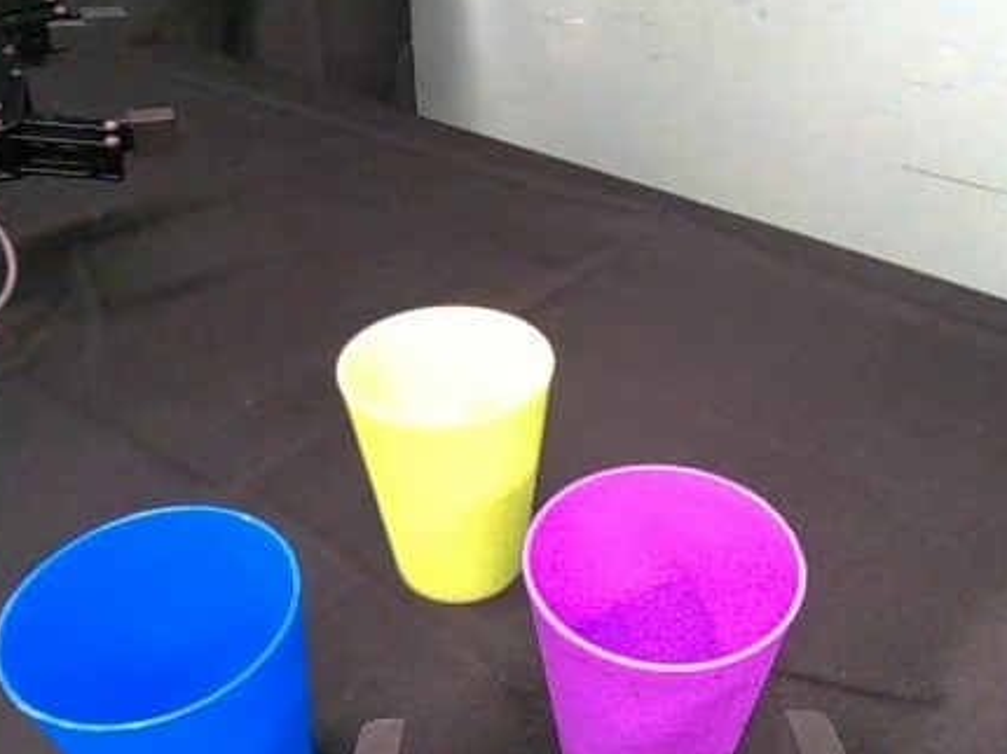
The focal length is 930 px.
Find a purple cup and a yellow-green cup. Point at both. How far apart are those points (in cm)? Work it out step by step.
Purple cup: at (663, 572), depth ≈ 25.2 cm
Yellow-green cup: at (446, 380), depth ≈ 30.7 cm
Offset across the image ≈ 8.6 cm
Depth offset = 30.7 − 25.2 = 5.5 cm
Straight-line distance = √(offset across the image² + depth offset²) = √(8.6² + 5.5²) = 10.2 cm
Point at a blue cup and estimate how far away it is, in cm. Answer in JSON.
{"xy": [148, 647], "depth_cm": 23.8}
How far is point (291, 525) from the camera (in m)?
0.339
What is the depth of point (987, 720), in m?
0.272
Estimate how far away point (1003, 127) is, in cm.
66.5
